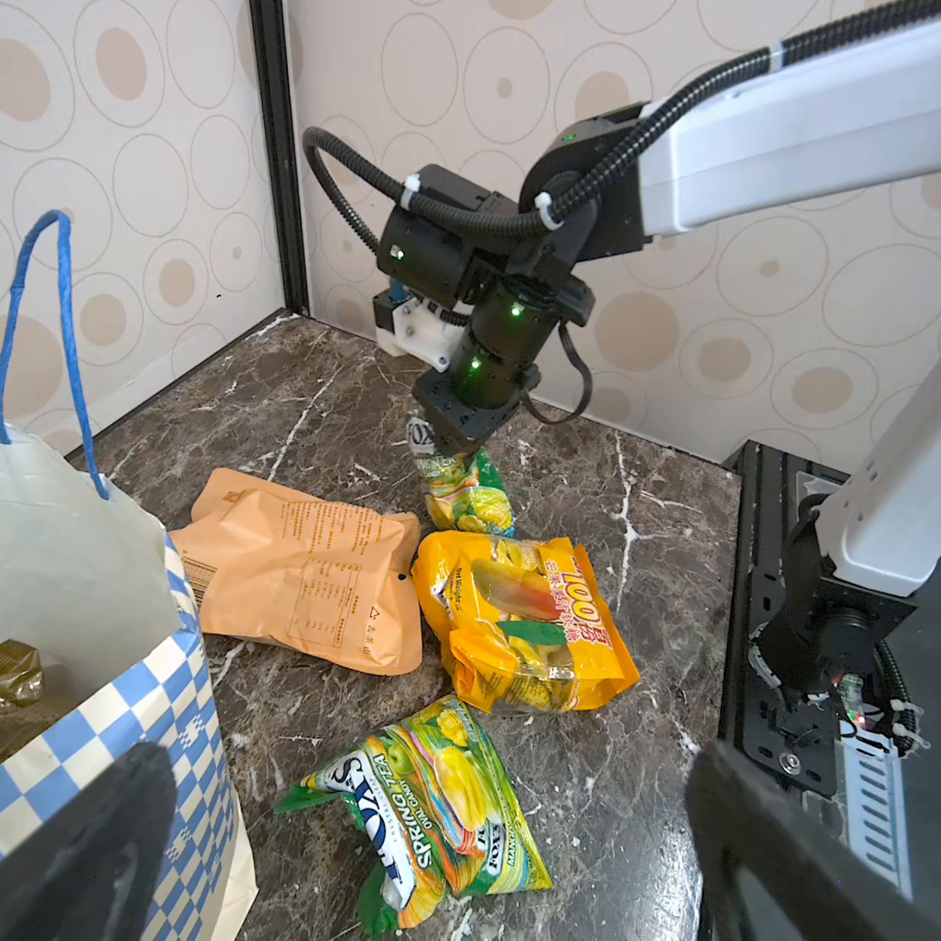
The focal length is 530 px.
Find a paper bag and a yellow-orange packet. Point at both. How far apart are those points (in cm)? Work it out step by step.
Paper bag: at (299, 566), depth: about 47.2 cm
Yellow-orange packet: at (513, 605), depth: about 43.3 cm
Gap in the image plane: about 18.7 cm
Depth gap = 47.2 - 43.3 = 3.9 cm
Total distance = sqrt(gap in the image plane^2 + depth gap^2) = sqrt(18.7^2 + 3.9^2) = 19.1 cm
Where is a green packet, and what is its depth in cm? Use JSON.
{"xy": [424, 782], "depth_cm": 34.5}
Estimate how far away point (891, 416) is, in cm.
61.5
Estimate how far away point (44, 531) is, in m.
0.32
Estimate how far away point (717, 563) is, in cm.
56.1
